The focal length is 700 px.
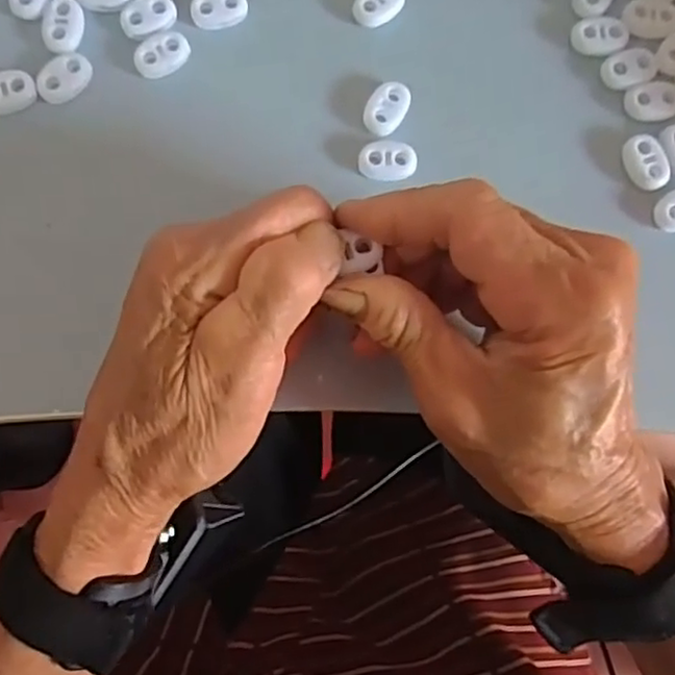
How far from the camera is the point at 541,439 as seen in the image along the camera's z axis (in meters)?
0.201

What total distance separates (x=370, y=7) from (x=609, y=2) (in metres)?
0.095

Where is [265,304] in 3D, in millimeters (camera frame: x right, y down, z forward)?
(-20, -9, 191)

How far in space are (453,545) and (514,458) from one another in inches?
8.68

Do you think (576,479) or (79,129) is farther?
(79,129)

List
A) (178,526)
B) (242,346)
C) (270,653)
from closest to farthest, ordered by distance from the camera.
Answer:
(242,346), (178,526), (270,653)

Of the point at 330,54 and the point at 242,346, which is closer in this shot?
the point at 242,346

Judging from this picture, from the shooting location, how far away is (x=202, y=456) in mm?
197

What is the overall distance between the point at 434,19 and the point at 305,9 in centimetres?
5.2

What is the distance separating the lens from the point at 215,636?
1.195 ft

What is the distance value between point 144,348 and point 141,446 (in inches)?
1.14

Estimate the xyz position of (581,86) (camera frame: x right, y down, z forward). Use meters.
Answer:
(0.097, -0.100, 0.284)

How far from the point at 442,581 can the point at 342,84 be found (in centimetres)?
27.1

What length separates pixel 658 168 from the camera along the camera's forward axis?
0.909 ft

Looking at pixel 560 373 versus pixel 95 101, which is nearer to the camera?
pixel 560 373

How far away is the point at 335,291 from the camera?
20.7cm

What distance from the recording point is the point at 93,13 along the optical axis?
10.49 inches

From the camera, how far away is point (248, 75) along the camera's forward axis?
0.274 meters

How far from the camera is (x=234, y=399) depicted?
0.191 meters

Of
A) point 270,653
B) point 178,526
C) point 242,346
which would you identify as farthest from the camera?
point 270,653

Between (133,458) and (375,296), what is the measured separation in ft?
0.280

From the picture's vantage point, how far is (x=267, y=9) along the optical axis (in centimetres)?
27.7

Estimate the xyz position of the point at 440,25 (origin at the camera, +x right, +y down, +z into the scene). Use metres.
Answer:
(0.041, -0.125, 0.283)
